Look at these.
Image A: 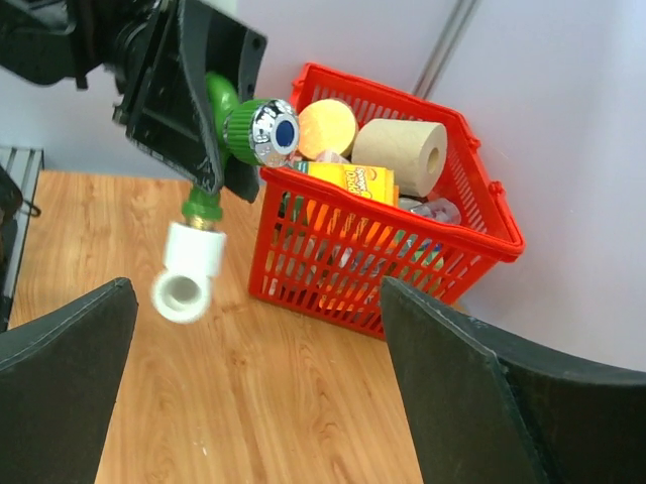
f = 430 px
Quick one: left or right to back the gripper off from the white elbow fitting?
right

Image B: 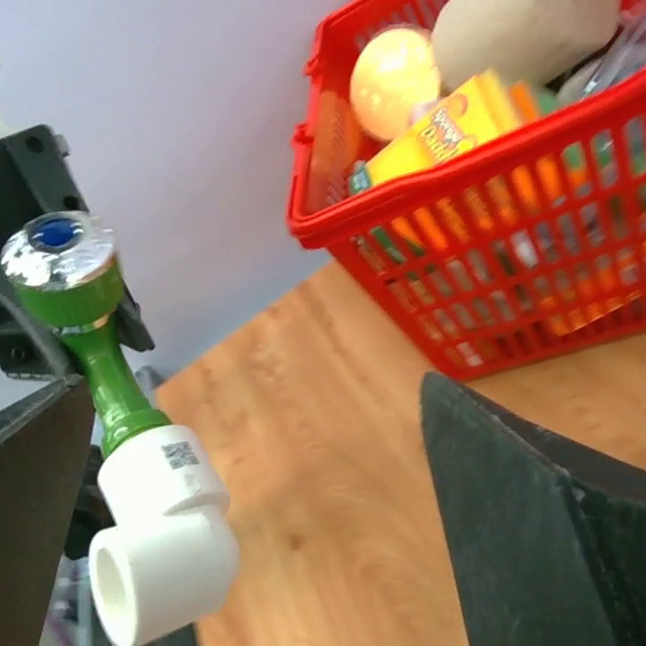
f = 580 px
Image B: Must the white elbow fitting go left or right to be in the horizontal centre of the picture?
right

